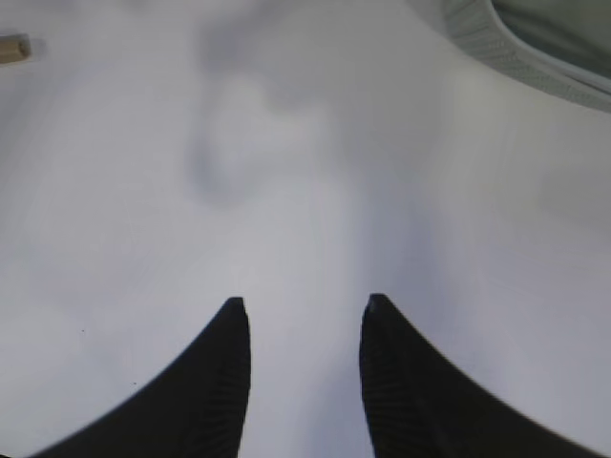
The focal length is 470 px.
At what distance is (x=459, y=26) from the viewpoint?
0.24 m

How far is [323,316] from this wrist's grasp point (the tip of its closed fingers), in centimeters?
18.6

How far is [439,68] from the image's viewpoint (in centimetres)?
27.6

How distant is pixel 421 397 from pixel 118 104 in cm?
25.4

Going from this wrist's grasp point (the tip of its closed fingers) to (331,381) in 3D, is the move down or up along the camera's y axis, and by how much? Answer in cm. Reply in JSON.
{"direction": "down", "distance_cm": 8.7}

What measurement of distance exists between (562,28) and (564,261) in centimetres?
14.2

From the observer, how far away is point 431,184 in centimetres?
28.9

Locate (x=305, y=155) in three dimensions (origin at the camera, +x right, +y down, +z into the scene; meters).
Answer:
(-0.001, -0.034, 0.283)

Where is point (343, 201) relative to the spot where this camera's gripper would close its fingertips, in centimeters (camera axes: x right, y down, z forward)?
(2.3, -3.1, 16.8)

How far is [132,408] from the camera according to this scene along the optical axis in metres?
0.07

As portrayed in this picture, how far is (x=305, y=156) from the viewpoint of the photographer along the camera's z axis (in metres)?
0.28

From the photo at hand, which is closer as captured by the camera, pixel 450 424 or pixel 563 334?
pixel 450 424

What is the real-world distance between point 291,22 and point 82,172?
0.495 ft

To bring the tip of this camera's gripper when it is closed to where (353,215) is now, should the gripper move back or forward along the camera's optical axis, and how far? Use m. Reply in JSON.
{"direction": "forward", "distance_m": 0.169}

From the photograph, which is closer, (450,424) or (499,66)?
(450,424)

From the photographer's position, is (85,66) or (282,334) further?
(282,334)

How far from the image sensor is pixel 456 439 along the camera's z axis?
0.205 ft

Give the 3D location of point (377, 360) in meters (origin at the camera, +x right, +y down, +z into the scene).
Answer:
(0.015, 0.032, 0.100)

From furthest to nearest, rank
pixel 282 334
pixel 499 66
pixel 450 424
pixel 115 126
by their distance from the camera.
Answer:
1. pixel 282 334
2. pixel 115 126
3. pixel 499 66
4. pixel 450 424

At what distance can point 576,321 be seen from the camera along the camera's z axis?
0.31 metres

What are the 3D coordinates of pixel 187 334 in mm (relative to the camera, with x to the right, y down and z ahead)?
(-77, 79, 301)

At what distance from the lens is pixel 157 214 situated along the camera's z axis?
0.939ft

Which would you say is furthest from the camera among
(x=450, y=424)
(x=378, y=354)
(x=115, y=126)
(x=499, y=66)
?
(x=115, y=126)

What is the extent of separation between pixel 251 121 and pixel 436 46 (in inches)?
4.59

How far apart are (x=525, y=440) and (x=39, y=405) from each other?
33.0 centimetres

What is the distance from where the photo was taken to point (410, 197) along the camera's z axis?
0.951 feet

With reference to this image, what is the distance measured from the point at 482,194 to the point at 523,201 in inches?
1.04
